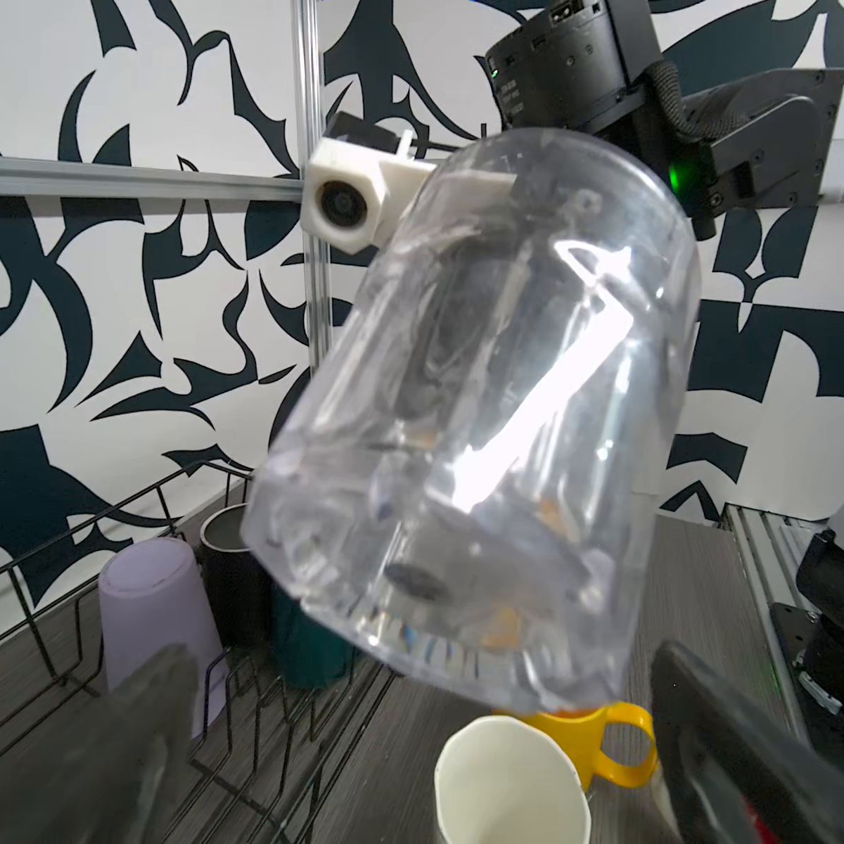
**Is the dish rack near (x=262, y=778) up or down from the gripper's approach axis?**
down

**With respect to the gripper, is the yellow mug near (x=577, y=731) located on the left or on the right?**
right

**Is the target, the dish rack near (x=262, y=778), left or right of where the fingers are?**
left

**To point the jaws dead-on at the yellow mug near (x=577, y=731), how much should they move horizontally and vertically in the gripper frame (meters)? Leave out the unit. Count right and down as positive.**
0.110, 0.238

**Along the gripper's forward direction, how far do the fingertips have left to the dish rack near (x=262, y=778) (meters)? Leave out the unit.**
0.141

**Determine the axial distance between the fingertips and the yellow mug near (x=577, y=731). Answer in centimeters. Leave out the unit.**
12.8

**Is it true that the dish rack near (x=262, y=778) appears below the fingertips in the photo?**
yes

